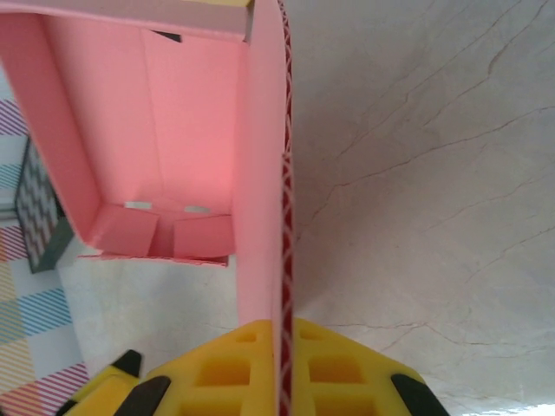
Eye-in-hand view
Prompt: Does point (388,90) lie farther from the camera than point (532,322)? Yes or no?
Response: Yes

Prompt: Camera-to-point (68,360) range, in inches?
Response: Roughly 27.9 in.

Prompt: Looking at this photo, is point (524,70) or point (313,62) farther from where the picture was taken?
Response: Point (313,62) is the farther one.

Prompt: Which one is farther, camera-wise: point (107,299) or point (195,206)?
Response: Point (107,299) is deeper.

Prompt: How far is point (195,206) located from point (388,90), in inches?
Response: Estimated: 6.0 in.

